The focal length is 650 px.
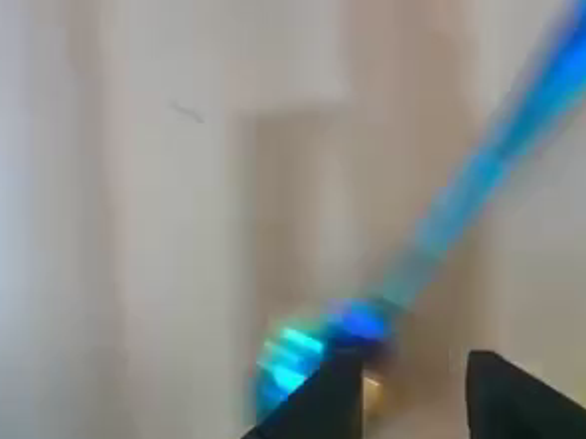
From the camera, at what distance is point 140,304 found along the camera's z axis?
241 millimetres

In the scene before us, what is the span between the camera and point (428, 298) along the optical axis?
213 millimetres

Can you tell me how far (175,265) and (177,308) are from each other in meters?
0.016

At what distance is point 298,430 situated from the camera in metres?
0.073

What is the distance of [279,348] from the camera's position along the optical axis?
22.0cm

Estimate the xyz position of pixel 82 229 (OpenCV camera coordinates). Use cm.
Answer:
(-7.8, 0.4, 24.9)

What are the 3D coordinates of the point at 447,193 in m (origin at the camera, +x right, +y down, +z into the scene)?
(0.052, -0.009, 0.213)

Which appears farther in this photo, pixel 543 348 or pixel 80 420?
pixel 80 420

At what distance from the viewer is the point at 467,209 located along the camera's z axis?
0.693ft

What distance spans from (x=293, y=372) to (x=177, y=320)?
0.050 meters

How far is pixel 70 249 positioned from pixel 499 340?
160 millimetres

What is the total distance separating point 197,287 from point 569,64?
0.148 metres

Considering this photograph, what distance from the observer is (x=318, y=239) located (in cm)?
22.4

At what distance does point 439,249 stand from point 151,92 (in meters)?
0.119

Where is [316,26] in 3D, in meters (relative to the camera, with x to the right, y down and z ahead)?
(0.009, -0.067, 0.229)

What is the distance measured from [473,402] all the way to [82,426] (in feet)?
0.622

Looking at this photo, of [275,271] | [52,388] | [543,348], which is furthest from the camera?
[52,388]

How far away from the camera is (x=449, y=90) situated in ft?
0.706

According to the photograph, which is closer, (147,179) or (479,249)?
(479,249)

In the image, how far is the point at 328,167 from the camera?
0.225 m

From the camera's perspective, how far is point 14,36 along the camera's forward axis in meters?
0.261

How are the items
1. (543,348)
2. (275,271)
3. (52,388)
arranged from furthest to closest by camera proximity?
(52,388) → (275,271) → (543,348)

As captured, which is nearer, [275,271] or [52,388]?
[275,271]
